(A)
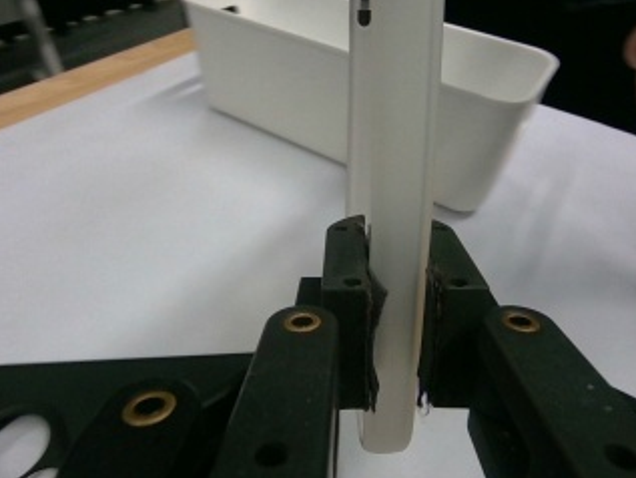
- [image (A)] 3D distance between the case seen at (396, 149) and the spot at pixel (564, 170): 360 millimeters
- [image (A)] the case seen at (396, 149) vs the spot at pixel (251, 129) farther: the spot at pixel (251, 129)
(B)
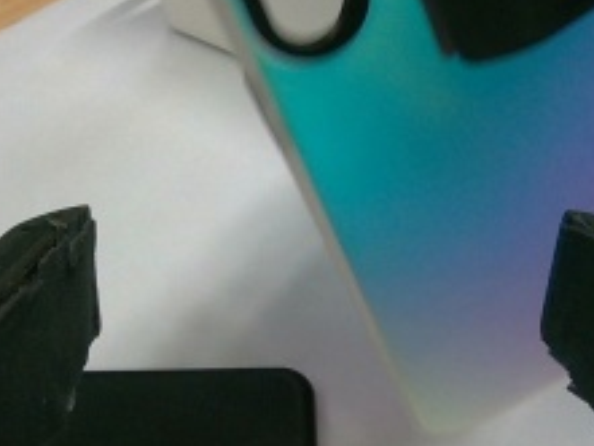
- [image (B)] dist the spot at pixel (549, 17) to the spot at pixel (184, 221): 217 millimeters
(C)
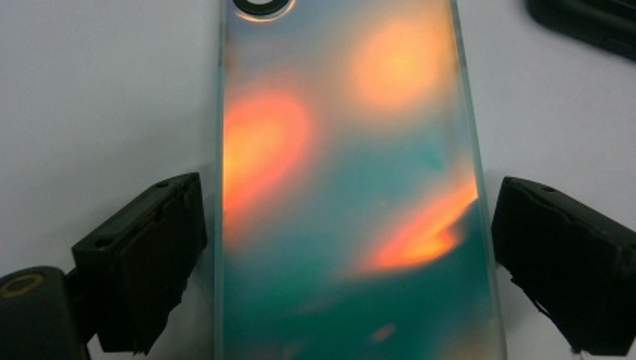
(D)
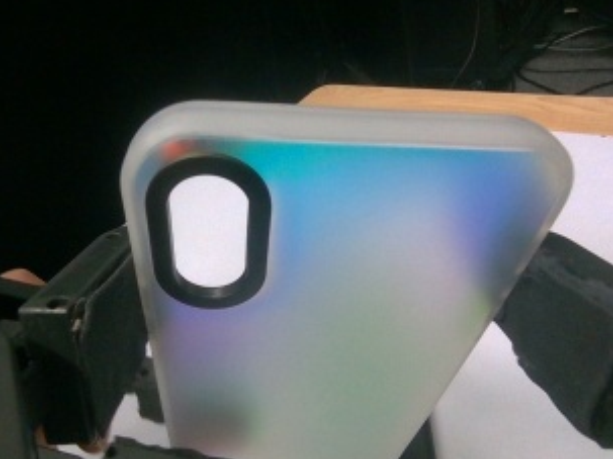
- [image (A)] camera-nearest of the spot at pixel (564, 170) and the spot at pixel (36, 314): the spot at pixel (36, 314)
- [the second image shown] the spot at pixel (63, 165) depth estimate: 311 millimeters
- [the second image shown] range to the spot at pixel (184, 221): 284 millimeters
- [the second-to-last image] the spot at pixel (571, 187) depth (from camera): 99 millimeters
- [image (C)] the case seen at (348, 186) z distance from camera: 91 millimeters
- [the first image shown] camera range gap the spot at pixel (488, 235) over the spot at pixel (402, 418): 215 millimeters
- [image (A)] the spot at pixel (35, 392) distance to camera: 202 millimeters
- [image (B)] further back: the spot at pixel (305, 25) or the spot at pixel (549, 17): the spot at pixel (305, 25)
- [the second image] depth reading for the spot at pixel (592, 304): 87 millimeters
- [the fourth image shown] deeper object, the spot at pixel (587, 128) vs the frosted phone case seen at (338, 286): the spot at pixel (587, 128)
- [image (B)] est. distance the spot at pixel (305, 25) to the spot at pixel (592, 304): 258 millimeters
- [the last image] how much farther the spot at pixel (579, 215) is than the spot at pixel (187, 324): 244 millimeters
